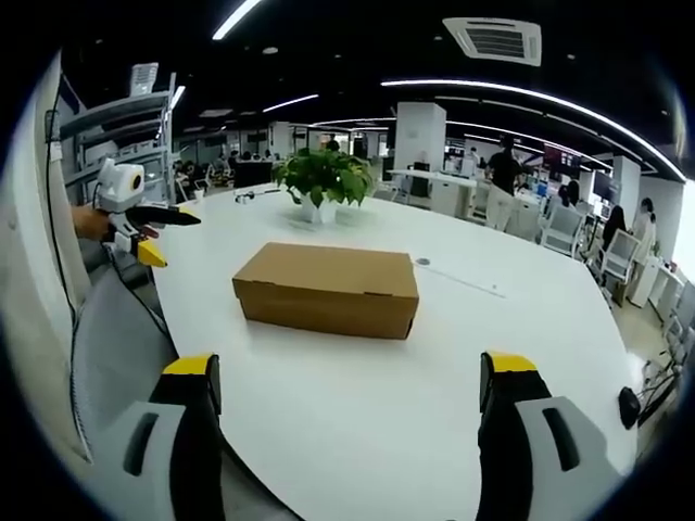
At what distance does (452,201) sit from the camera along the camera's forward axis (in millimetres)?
2909

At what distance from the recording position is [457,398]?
0.247m

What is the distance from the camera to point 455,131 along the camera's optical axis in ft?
17.533

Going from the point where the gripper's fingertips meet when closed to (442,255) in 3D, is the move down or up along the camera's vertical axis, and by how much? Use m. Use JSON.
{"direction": "up", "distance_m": 0.059}

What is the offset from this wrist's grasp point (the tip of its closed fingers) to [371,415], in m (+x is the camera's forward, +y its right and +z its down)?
(0.110, 0.018, 0.145)

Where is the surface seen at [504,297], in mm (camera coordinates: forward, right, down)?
(457, 377, 100)

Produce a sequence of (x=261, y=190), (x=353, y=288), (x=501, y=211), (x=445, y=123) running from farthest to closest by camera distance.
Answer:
(x=445, y=123) > (x=501, y=211) > (x=261, y=190) > (x=353, y=288)

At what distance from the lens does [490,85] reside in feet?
7.847

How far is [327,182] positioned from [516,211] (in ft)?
8.471

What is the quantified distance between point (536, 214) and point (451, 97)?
3.616 m

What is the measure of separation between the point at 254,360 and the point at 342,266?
0.214 metres

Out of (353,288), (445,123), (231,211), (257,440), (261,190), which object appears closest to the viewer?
(257,440)

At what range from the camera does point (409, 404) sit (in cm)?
25.0

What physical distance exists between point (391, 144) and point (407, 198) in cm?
210.5

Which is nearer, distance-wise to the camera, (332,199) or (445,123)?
(332,199)

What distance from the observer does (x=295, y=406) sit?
0.244 meters

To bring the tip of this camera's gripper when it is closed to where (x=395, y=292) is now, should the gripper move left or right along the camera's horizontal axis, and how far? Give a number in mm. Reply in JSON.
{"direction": "right", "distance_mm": 57}

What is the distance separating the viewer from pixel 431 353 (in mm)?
329

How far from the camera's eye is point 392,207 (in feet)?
3.755

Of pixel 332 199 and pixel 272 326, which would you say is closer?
pixel 272 326

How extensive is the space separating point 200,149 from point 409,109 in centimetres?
579.9

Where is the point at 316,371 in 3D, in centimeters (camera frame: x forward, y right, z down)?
(29.9, -4.6, 16.6)

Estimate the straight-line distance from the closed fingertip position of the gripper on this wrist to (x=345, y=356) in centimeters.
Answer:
22.3

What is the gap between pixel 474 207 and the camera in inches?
107.69

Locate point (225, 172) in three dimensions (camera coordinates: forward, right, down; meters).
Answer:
(4.836, -3.071, -2.111)

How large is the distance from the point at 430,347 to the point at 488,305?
20.5 centimetres

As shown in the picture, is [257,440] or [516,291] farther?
[516,291]
